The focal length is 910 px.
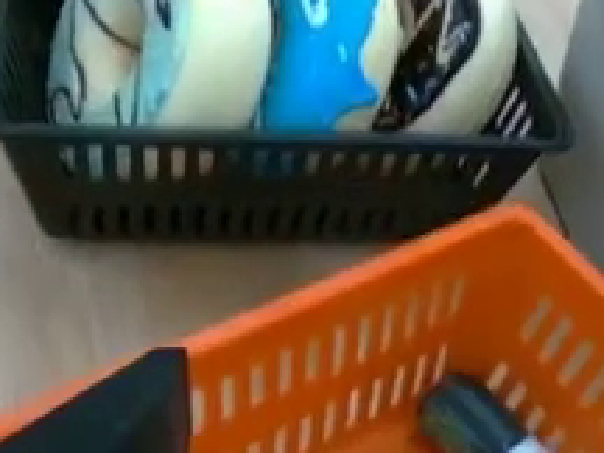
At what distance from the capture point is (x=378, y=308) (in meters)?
0.19

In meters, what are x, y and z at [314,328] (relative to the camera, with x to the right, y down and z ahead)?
(0.003, 0.021, 0.184)

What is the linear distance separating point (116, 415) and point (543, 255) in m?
0.14

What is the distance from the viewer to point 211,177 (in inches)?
9.07

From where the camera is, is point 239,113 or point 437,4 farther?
point 437,4

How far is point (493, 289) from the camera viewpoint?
0.688 ft

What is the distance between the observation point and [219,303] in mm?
246

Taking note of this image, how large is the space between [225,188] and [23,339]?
63 millimetres

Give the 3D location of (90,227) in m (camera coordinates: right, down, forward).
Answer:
(-0.056, 0.000, 0.244)

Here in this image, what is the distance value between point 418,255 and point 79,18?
12.7 cm

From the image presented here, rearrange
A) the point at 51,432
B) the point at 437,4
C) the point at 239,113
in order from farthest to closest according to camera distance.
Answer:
1. the point at 437,4
2. the point at 239,113
3. the point at 51,432

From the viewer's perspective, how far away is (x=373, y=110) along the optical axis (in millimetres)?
238

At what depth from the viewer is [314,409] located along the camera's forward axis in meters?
0.20

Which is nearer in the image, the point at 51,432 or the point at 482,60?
the point at 51,432

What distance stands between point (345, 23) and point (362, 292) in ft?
0.26

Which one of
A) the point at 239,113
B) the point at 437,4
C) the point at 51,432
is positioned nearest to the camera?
the point at 51,432

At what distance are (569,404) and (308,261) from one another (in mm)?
86

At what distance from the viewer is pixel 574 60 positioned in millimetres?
274

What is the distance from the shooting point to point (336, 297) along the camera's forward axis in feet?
0.60

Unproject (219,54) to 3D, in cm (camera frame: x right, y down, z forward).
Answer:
(-2.0, -4.2, 22.2)

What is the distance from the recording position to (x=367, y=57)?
234 mm

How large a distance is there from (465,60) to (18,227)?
13.2cm
